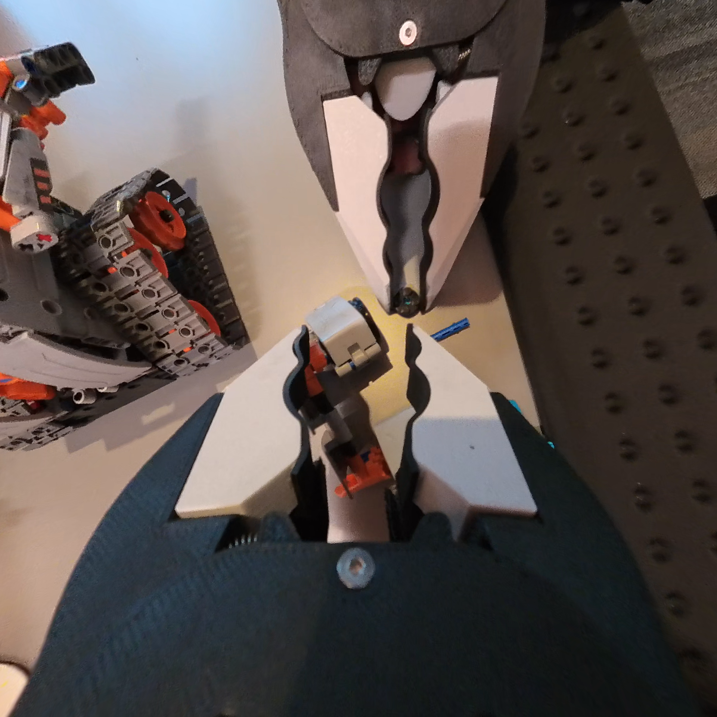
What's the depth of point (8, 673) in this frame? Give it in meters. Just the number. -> 0.196
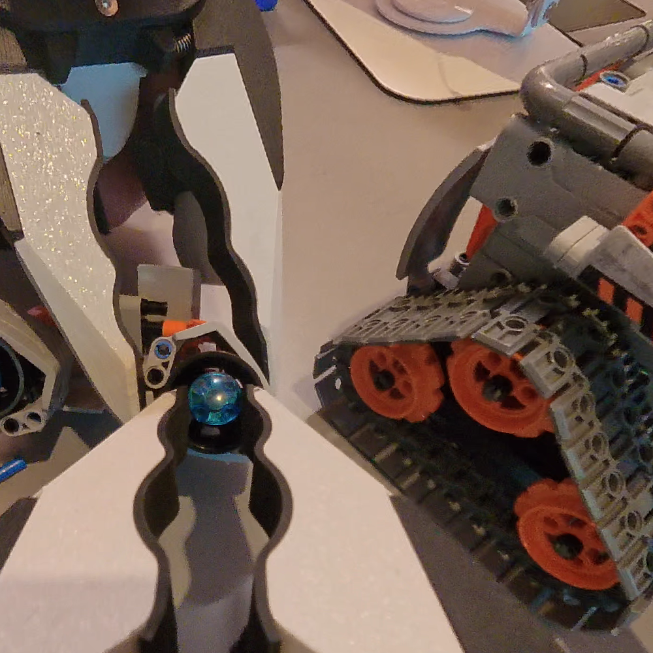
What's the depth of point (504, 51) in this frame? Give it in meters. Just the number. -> 0.470
